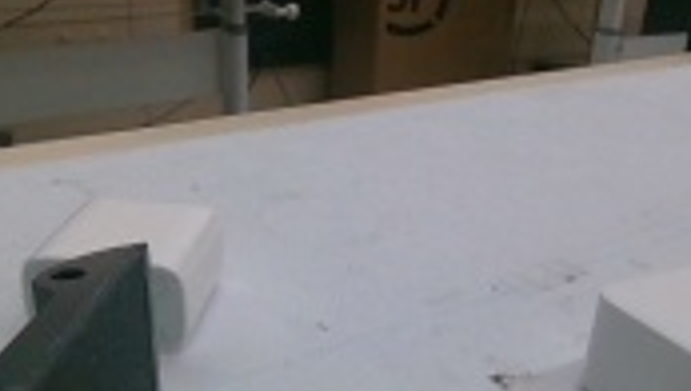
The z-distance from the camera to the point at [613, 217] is 14.2 inches.
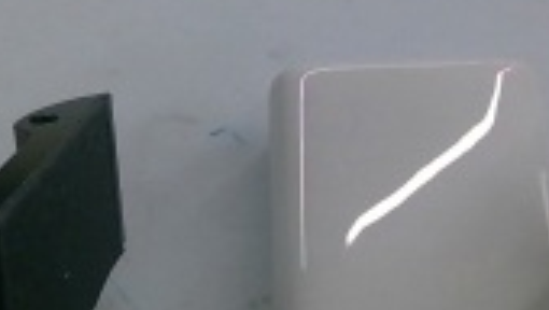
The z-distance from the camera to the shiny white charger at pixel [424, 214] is 4.3 inches.
